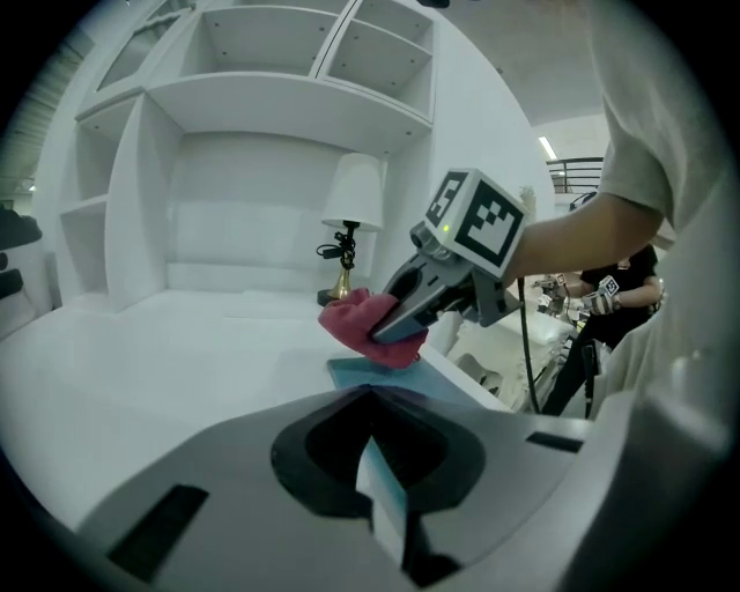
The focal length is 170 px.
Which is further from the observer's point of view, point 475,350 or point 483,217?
point 475,350

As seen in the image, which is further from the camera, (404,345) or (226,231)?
(226,231)

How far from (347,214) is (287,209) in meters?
0.263

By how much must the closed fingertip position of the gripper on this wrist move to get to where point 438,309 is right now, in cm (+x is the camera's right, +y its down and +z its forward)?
(6.1, -4.3, 5.2)

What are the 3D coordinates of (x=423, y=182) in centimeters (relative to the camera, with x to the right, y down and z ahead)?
(13.4, -28.1, 36.5)

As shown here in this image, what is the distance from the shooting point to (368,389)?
10.4cm

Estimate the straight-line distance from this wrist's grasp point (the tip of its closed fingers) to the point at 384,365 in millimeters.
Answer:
141

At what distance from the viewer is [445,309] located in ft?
0.538

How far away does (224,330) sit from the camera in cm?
26.1

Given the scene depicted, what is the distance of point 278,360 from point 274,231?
1.405 ft

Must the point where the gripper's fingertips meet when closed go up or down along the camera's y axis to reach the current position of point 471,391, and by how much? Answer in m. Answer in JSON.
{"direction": "down", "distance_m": 0.081}

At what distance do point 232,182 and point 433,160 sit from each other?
56.8 centimetres

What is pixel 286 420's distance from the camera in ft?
0.197

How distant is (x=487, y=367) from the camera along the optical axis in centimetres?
69.3

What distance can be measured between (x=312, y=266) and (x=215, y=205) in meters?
0.371

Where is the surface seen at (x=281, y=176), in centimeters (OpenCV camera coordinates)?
(-26.8, -37.9, 44.3)

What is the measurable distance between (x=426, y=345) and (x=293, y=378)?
25.9 centimetres

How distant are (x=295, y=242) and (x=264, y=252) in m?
0.104

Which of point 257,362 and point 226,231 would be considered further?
point 226,231

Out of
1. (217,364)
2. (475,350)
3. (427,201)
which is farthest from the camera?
(475,350)

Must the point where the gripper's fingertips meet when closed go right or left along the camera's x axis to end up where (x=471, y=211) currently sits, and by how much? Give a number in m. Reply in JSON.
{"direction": "right", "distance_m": 0.067}

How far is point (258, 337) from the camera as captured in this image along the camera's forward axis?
26.8 cm

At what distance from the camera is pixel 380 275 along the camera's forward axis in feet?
1.835

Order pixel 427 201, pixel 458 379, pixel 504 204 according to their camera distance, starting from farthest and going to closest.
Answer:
pixel 427 201 > pixel 458 379 > pixel 504 204

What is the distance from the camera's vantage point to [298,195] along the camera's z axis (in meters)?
0.482

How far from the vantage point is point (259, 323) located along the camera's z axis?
31.3 centimetres

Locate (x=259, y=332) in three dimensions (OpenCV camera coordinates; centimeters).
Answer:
(-19.5, 6.2, 28.2)
